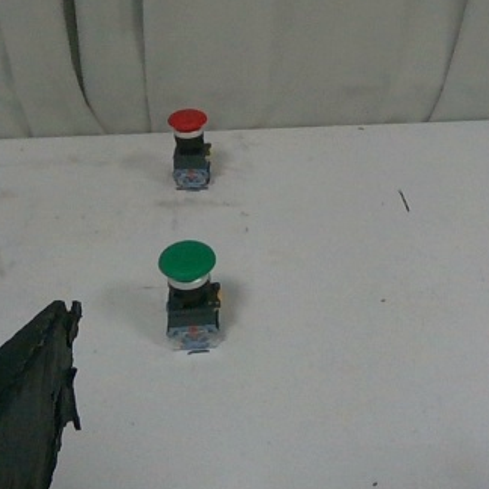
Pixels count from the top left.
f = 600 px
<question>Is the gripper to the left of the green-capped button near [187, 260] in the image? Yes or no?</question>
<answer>No</answer>
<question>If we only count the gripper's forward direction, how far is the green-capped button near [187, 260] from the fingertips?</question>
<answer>Around 23.7 cm to go.</answer>
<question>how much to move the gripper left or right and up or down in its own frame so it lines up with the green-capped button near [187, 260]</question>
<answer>Move 4.8 cm to the left and 18.1 cm down.</answer>
